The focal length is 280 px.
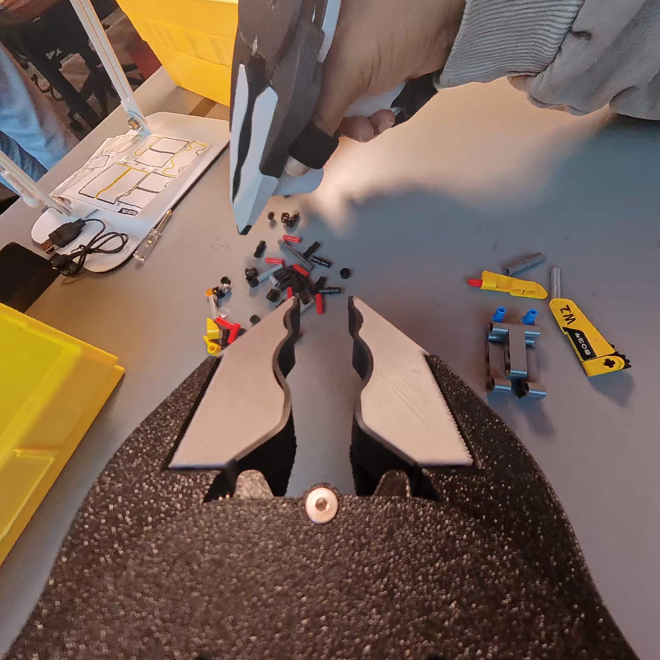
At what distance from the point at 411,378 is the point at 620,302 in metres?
0.171

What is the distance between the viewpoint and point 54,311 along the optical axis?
26.1 cm

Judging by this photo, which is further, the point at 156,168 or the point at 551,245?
the point at 156,168

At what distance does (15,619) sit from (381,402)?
0.854ft

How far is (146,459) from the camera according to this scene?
0.208 feet

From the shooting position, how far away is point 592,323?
0.164 metres

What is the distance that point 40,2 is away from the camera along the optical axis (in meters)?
1.022

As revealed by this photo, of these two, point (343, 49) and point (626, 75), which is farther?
point (626, 75)

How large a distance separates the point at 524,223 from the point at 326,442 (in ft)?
0.677

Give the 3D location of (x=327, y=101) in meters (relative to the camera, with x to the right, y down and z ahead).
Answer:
(-0.002, -0.130, 0.158)

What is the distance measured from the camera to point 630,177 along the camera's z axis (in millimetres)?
198

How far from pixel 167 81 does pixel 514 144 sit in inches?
19.01

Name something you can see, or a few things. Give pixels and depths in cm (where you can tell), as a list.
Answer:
- black USB cable (71, 235)
- printed sheet (135, 171): 30.1 cm
- yellow panel (585, 339): 15.2 cm
- red pin (475, 283): 18.4 cm
- grey table (410, 232): 21.7 cm
- clear-handled screwdriver (153, 235)

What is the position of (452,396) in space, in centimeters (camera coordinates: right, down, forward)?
(3.6, 1.9, 8.0)

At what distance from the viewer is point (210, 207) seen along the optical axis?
0.277 metres

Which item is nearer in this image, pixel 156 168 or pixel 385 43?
pixel 385 43

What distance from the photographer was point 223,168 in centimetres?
29.8

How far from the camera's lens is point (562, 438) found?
0.476 feet
